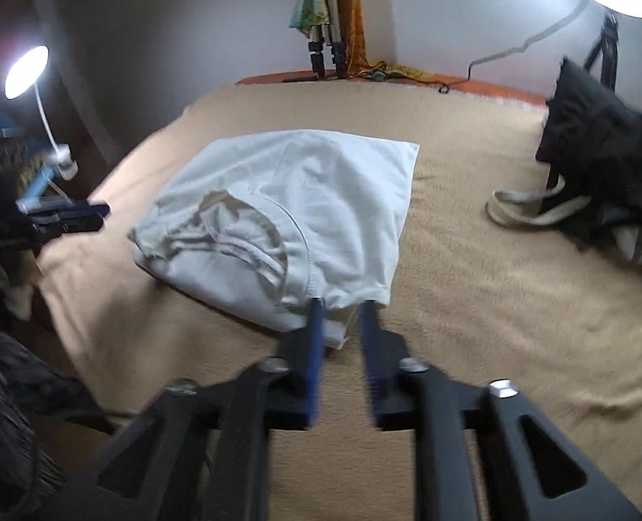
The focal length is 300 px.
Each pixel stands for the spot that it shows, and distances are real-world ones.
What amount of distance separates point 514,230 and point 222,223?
0.245m

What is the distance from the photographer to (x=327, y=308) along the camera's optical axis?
0.187m

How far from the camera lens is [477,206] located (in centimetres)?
23.2

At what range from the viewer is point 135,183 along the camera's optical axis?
15.34 inches

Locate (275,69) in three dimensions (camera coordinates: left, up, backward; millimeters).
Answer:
(114, 441, -587)

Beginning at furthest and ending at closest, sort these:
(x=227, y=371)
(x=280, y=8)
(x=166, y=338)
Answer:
(x=280, y=8) > (x=166, y=338) > (x=227, y=371)

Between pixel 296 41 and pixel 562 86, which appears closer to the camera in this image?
pixel 562 86

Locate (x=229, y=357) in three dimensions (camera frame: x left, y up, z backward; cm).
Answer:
(6.5, -7.0, -19.8)

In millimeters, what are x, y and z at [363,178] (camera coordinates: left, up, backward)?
(-34, 67, -237)

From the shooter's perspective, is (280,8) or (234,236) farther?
(280,8)

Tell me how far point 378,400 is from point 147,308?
242 mm

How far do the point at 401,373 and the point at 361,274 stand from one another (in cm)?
12.5

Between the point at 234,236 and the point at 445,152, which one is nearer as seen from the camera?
the point at 234,236

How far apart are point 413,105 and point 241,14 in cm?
47.6

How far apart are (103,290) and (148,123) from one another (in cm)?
107.6

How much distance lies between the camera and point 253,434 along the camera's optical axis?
57mm

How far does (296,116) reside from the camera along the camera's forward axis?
0.393 meters

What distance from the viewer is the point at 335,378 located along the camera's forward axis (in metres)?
0.178

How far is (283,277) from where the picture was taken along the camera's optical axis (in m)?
0.202

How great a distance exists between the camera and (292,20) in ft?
1.307

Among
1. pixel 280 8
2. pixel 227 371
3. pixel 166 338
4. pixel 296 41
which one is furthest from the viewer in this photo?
pixel 296 41

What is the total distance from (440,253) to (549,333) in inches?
4.15

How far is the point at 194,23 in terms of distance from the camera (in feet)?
1.768
